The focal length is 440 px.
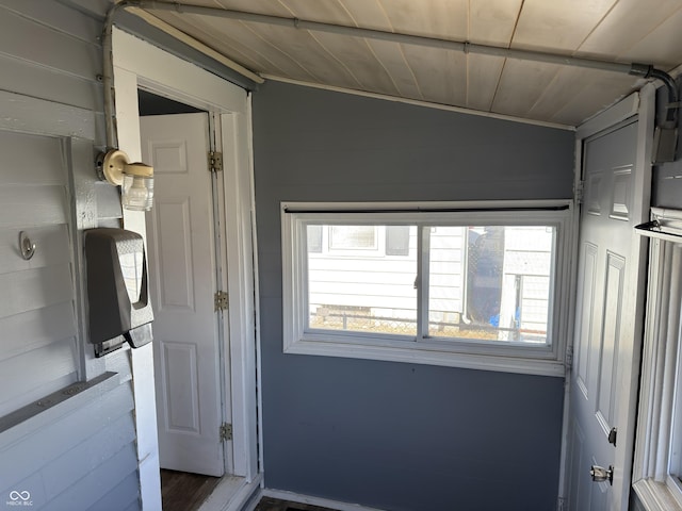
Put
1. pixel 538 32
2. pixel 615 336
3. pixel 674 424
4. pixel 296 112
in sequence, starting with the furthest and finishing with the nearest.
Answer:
pixel 296 112
pixel 615 336
pixel 674 424
pixel 538 32

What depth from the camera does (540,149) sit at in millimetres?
2006

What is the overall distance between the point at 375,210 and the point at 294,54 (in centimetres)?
85

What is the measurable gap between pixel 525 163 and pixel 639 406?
3.85 feet

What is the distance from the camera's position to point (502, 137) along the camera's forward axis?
2047mm

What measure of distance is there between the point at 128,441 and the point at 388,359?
1282mm

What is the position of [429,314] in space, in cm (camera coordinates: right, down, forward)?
(47, 31, 232)

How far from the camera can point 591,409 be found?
1.66 m

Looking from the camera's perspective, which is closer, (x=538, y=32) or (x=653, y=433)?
(x=538, y=32)

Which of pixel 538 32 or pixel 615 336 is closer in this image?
pixel 538 32

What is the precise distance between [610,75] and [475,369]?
150 cm

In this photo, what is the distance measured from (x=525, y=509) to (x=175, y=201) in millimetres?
2383

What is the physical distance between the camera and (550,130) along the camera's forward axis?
1985 mm

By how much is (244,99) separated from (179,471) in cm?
211

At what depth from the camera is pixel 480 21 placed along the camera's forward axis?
0.96 metres

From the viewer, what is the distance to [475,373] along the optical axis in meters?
2.21

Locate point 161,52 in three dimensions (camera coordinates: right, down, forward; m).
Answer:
(-0.67, -0.76, 1.63)

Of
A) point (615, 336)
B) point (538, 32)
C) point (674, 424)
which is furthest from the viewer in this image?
point (615, 336)

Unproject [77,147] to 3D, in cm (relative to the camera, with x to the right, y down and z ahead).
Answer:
(-76, -31, 126)

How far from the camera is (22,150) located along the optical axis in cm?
111

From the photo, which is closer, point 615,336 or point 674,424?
point 674,424

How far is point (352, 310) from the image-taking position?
245 centimetres

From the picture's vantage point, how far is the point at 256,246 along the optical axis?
2.40 m
